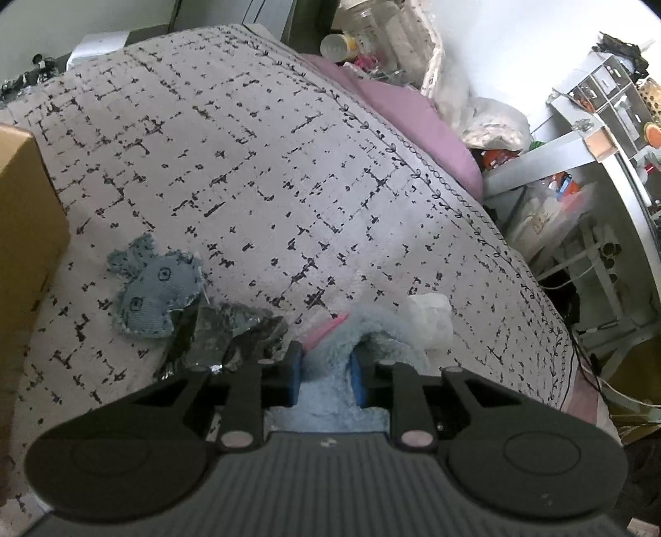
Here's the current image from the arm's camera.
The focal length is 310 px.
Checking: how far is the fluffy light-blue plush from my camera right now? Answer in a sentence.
The z-distance from the camera to the fluffy light-blue plush is 0.128 metres.

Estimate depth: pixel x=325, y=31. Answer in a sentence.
Pixel x=325, y=31 appears at a camera distance of 0.443 metres.

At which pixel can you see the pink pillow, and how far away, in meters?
x=413, y=120, 0.414 metres

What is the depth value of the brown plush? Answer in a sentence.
I can't tell, because I don't see any brown plush.

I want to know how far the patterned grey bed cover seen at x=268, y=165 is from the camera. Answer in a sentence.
The z-distance from the camera to the patterned grey bed cover seen at x=268, y=165 is 0.246 metres.

